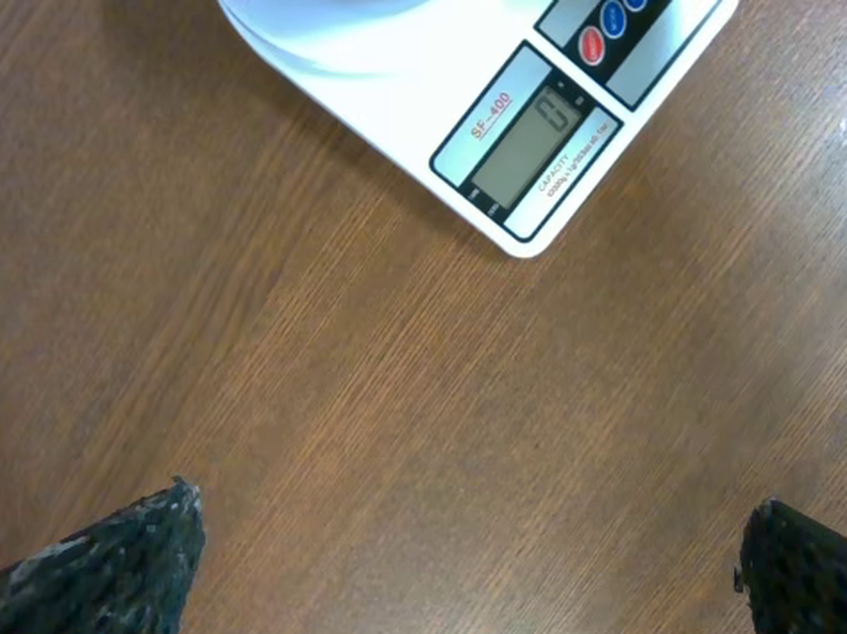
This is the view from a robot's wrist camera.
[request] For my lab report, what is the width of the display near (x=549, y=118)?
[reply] roughly 20 millimeters
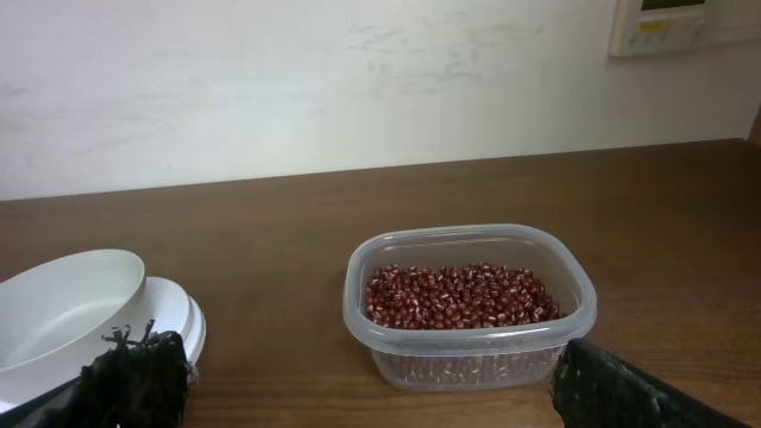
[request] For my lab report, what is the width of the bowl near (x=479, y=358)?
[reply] roughly 154 millimeters
